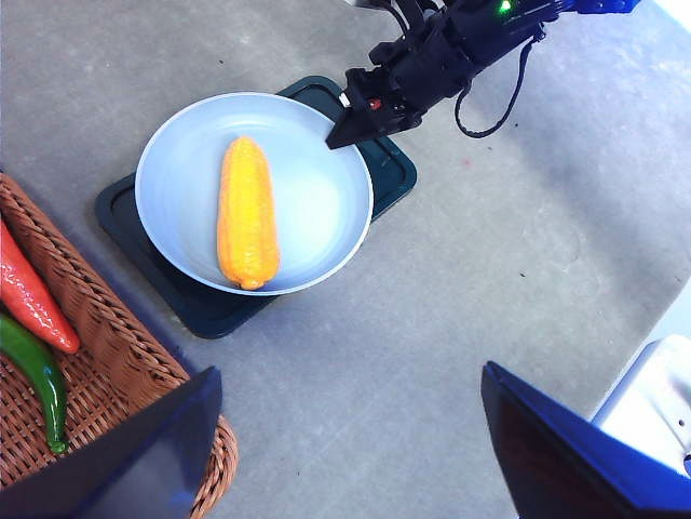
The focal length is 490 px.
Operator: To drag the green chili near column 38, row 378 toward the middle of the image, which side of it do you hold, left or right?
a: left b: right
Robot: b
Operator: Looking at this photo, which side of the orange-yellow corn near column 246, row 212 holds the green chili near column 38, row 378, right or left?
a: left b: right
Robot: a
